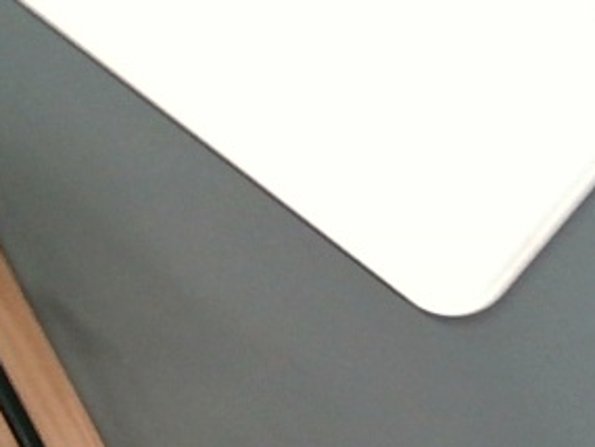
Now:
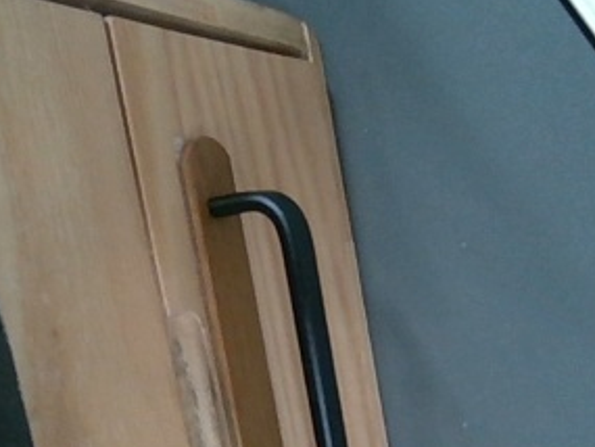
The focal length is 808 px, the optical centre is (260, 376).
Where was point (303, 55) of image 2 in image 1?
out of view
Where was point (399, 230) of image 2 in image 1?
[30, 234]
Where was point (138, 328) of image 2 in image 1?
out of view
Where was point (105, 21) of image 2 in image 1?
out of view
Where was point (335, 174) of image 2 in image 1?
out of view
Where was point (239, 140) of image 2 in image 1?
out of view
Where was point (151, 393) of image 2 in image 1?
out of view
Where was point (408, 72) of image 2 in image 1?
out of view
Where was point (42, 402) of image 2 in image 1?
out of view
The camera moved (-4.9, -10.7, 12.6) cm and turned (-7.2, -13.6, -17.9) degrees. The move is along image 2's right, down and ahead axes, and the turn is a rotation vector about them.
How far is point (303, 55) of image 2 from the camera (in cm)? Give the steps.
Match in image 1: out of view, so can't triangulate
Depth by eye ~ 37.8 cm
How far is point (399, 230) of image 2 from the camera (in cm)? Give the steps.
Match in image 1: (30, 234)
Lens distortion: small
Without the rotation = (30, 234) rotated by (7.2, 13.6, 17.9) degrees = (291, 99)
Parallax in y = 99 - 230 = -131 px
Pixels from centre = 99 - 376 = -277 px
Depth = (focal length * move down - pixels from centre * move ahead) / parallax = (808 * (-10.7) - (-277) * 12.6) / (-131) = (-8645.6 - (-3490.2)) / (-131) = -5155.4 / (-131) = 39.4 cm
